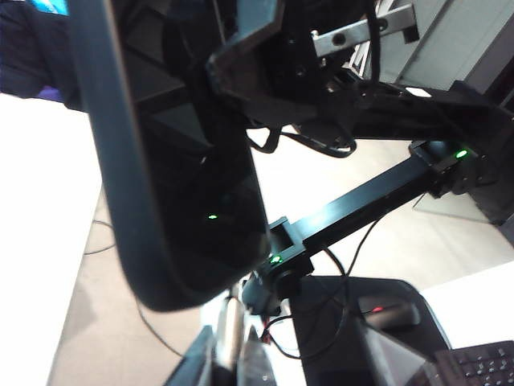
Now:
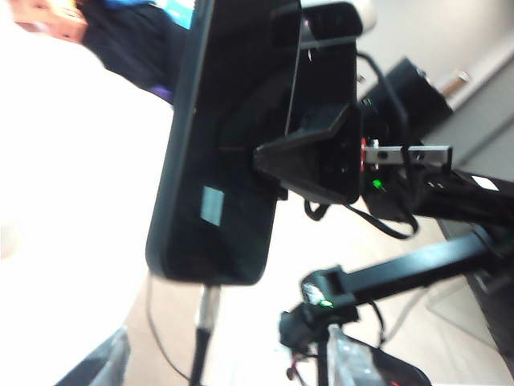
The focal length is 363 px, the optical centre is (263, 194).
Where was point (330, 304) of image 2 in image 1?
[279, 259]
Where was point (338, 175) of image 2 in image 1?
moved
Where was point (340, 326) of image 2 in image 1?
[297, 277]
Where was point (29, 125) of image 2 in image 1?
out of view
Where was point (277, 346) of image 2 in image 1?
[244, 318]
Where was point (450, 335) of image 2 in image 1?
[443, 226]
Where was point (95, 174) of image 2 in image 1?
out of view
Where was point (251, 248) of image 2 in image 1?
moved
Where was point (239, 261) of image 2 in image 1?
moved
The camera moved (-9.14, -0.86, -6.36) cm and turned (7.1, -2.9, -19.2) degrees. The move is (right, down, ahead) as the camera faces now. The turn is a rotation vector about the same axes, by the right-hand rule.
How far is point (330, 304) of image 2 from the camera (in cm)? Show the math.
In image 1: (279, 259)
Lens distortion: small
Corrected for the turn = (279, 259) rotated by (-7.1, 2.9, 19.2) degrees = (267, 311)
Shift in x = 267 - 330 = -63 px
Pixels from centre = 267 - 263 = 4 px
Depth = (focal length · move right - pixels from centre · move ahead) / shift = (363 · (-9.14) - 4 · (-6.36)) / (-63) = (-3317.82 - (-25.44)) / (-63) = -3292.38 / (-63) = 52.3 cm
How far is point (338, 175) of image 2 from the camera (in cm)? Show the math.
In image 1: it moved, so can't triangulate
Estimated depth ≈ 22.3 cm
